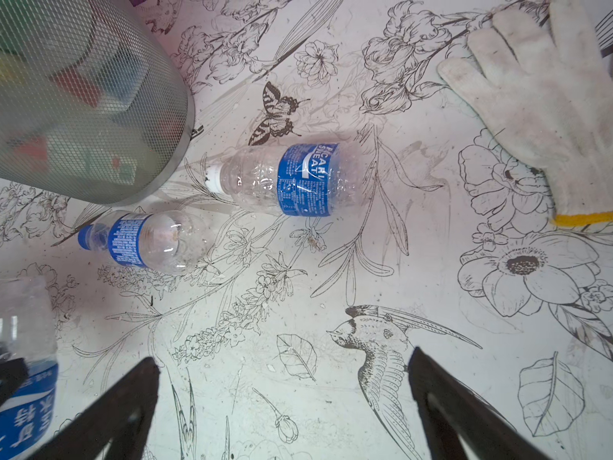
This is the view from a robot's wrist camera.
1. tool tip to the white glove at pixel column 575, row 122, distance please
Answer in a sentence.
The fingertips are 0.319 m from the white glove at pixel column 575, row 122.
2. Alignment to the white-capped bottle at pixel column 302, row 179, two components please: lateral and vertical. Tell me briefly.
Roughly 0.014 m to the right and 0.021 m up.
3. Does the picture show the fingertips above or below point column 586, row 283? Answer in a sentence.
The fingertips appear below point column 586, row 283 in the picture.
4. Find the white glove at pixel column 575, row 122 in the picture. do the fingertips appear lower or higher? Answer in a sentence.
The fingertips are lower in the picture.
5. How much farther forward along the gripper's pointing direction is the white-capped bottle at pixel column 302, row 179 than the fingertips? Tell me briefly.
0.155 m along the approach axis.
